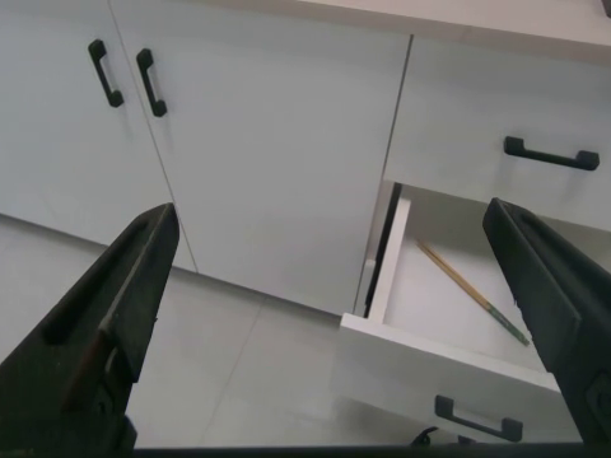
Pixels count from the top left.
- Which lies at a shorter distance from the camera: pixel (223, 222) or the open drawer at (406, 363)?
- The open drawer at (406, 363).
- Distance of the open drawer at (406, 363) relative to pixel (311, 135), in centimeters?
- 33.7 centimeters.
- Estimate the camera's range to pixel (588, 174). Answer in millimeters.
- 525 millimeters.
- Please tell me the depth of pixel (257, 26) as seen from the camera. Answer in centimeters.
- 51.0 centimeters.
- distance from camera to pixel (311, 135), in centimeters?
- 61.4 centimeters.
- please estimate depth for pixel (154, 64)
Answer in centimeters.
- 59.7 centimeters.
